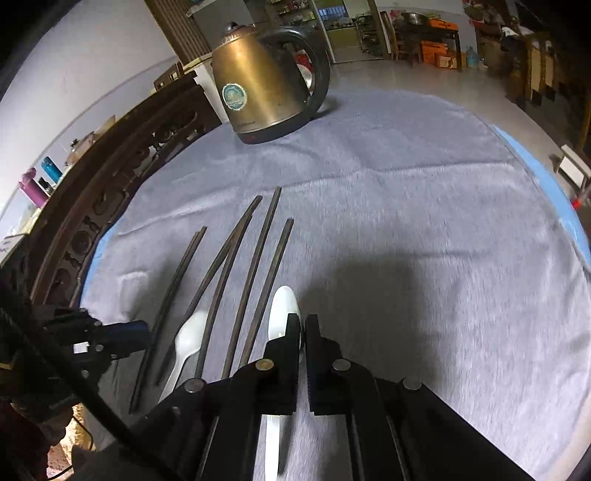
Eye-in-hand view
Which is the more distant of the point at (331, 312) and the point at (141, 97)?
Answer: the point at (141, 97)
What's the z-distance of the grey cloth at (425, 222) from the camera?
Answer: roughly 18.2 cm
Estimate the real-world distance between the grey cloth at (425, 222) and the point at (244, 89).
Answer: roughly 32.2 cm
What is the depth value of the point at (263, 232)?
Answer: roughly 23.5 cm
